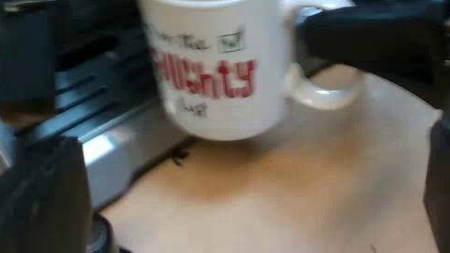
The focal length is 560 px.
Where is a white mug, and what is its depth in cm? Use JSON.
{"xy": [218, 5], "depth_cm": 25.4}
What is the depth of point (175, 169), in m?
0.403
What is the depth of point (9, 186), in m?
0.092
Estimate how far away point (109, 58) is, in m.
0.403
